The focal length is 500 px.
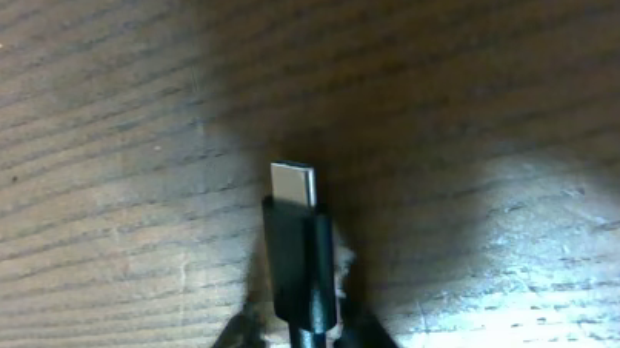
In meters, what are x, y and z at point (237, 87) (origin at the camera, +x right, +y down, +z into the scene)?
(-0.011, -0.014, 0.077)

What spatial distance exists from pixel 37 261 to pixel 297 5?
8.0 cm

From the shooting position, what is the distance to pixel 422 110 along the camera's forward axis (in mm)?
74

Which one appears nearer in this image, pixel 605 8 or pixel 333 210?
pixel 605 8

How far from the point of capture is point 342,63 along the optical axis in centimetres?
7.3

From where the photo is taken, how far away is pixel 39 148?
0.09 m

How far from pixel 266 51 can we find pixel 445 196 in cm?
3.6

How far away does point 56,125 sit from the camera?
87mm

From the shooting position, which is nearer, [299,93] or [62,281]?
[299,93]

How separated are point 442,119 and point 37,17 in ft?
0.22

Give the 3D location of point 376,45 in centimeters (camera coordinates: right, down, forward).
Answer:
(0.9, -1.8, 7.1)

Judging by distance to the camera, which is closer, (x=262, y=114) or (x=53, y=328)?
(x=262, y=114)

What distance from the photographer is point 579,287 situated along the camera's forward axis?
0.271ft

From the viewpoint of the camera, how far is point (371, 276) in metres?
0.09

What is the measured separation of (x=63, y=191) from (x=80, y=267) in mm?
19

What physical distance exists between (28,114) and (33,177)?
1.4 cm

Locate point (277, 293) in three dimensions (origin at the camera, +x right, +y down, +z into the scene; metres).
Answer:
(-0.006, 0.020, 0.085)

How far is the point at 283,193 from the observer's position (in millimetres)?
80

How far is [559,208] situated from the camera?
7.7 cm

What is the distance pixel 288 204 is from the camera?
0.08 metres

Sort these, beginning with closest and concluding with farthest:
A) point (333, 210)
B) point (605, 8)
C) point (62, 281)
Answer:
point (605, 8)
point (333, 210)
point (62, 281)

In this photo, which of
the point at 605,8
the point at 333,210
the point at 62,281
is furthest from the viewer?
the point at 62,281

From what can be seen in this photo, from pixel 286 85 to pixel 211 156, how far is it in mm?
19
